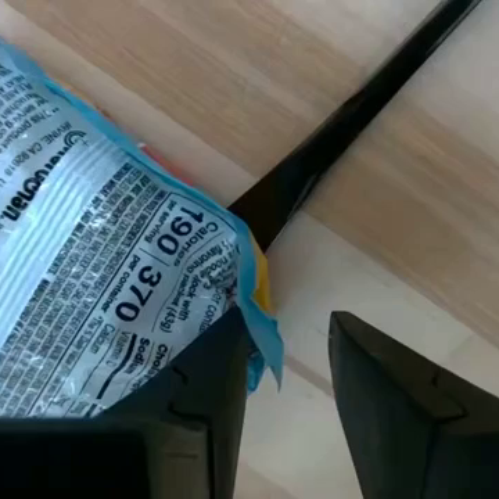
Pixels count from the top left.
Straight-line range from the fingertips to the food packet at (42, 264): 5.7 cm.
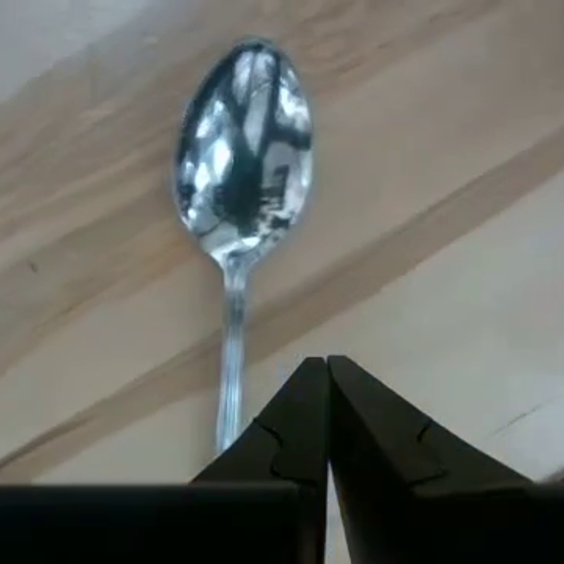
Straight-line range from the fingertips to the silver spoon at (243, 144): 6.6 cm.
